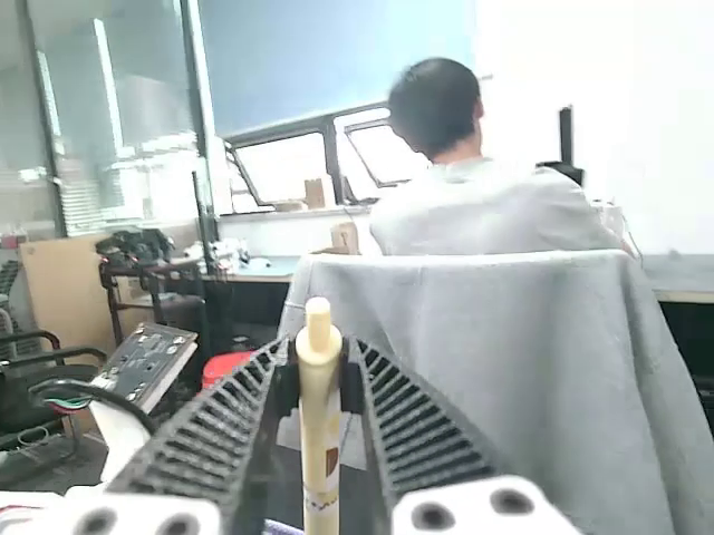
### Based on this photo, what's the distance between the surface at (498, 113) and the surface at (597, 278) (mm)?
In the real scene, the surface at (498, 113) and the surface at (597, 278) are separated by 1718 mm, point to point.

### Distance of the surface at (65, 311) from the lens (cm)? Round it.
Seen from the camera, the surface at (65, 311) lies at a depth of 234 cm.

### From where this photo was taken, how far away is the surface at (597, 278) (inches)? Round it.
From the viewpoint of this photo, the surface at (597, 278) is 26 in away.

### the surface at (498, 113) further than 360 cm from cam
No

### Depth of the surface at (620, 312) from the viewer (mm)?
The camera sees the surface at (620, 312) at a depth of 656 mm.

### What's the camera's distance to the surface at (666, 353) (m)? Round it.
The depth of the surface at (666, 353) is 0.66 m.

